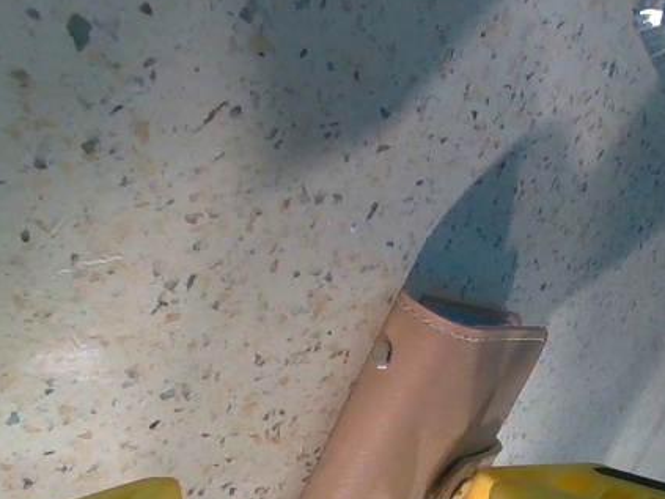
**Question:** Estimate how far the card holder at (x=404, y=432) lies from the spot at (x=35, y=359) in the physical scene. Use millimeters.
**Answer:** ~89mm

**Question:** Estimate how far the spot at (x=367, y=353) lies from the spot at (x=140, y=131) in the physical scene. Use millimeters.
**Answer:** ~89mm

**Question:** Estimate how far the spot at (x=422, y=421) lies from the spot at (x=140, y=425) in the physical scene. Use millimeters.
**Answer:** ~70mm

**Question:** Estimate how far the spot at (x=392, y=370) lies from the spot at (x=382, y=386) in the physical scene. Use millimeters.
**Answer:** ~5mm

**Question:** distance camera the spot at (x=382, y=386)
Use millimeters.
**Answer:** Around 150mm.

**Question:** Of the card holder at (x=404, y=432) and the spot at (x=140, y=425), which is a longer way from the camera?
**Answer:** The card holder at (x=404, y=432) is deeper.

